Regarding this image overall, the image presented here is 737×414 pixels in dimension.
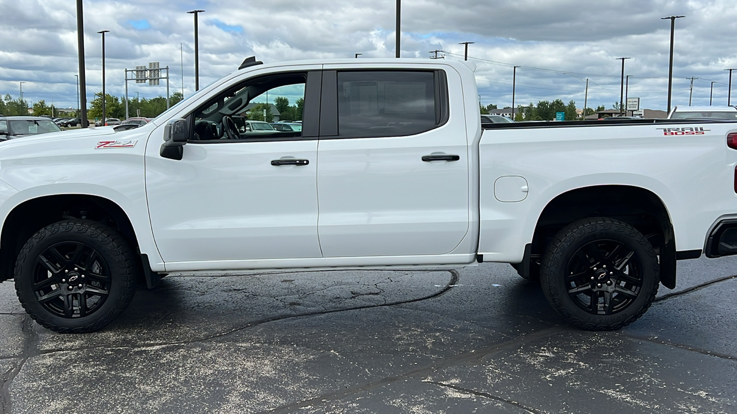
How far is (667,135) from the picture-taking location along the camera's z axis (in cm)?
500

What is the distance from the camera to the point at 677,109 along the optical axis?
16116mm

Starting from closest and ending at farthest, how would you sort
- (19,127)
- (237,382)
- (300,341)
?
(237,382)
(300,341)
(19,127)

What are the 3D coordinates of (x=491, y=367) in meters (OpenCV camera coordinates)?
(0.78, 1.01, 4.51)

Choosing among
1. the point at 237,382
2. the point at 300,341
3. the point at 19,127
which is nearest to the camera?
the point at 237,382

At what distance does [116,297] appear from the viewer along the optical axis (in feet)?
16.9

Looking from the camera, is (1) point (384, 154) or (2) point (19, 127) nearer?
(1) point (384, 154)

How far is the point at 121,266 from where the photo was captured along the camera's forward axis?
5.10 m

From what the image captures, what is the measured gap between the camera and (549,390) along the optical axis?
4132mm

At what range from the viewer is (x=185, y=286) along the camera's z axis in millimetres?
6761

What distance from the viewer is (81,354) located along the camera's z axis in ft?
15.8

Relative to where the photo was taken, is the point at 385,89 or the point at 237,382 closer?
the point at 237,382

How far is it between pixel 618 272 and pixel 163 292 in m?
3.94

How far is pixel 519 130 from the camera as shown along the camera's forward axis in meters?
5.00

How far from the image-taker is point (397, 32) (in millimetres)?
32798

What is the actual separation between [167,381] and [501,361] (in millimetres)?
2081

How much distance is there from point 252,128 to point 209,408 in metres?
2.10

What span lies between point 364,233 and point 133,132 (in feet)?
5.96

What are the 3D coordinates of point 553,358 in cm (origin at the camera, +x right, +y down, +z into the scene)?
(121, 99, 466)

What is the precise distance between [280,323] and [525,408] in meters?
2.25

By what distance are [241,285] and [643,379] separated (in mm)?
3846

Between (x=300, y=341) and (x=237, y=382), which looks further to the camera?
(x=300, y=341)

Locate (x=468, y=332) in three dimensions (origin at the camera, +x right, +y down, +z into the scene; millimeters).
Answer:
(731, 920, 5257)
